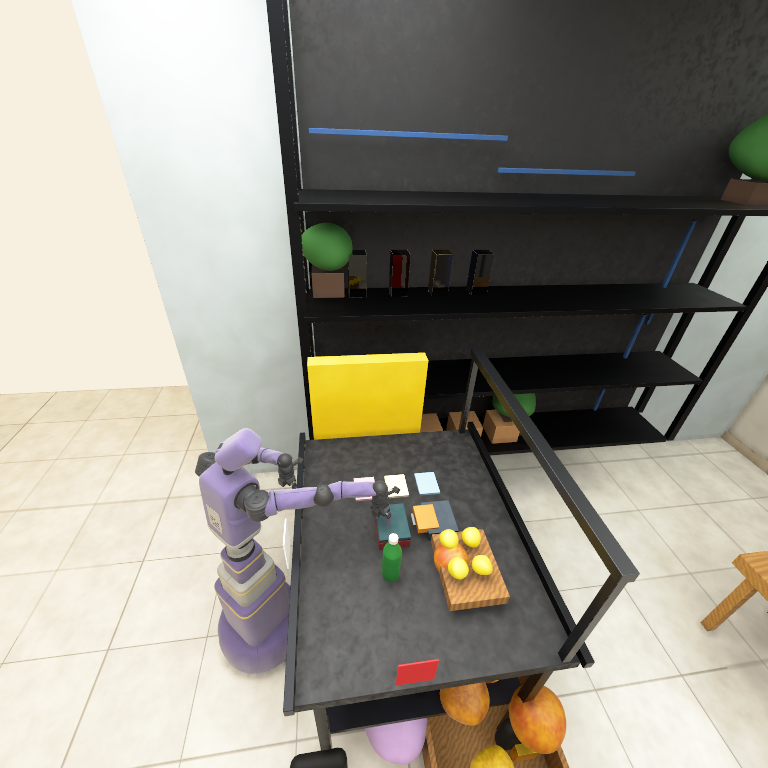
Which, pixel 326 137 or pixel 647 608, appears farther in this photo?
pixel 647 608

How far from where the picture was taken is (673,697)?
195.8cm

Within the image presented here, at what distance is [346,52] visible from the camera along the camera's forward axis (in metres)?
1.613

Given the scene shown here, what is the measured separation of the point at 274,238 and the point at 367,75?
87.7 cm

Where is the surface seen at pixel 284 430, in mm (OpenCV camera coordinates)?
(-744, 348, 2881)

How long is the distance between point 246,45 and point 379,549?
2.218 m

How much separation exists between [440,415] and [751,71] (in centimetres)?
240.8

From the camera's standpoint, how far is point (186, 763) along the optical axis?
1696 millimetres

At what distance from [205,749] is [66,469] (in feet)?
7.755

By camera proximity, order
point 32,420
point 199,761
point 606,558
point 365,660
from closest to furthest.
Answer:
1. point 606,558
2. point 365,660
3. point 199,761
4. point 32,420

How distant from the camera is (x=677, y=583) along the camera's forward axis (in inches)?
96.66

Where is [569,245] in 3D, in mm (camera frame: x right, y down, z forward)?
(1072, -800, 2226)

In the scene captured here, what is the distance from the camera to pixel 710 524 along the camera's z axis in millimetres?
2836

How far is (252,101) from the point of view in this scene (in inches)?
69.70

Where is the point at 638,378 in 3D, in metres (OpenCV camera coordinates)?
(1.608, -0.035, 2.435)

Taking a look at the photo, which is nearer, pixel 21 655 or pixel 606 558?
pixel 606 558

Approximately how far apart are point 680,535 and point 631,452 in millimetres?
843

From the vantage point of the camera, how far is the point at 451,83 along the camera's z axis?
172.2 cm

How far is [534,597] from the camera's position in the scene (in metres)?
1.456

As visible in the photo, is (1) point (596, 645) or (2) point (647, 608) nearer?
(1) point (596, 645)

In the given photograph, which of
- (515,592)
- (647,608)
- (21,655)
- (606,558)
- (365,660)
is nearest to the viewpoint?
(606,558)

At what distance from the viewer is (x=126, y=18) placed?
1.566 meters

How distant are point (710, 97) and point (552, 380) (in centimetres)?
157.6
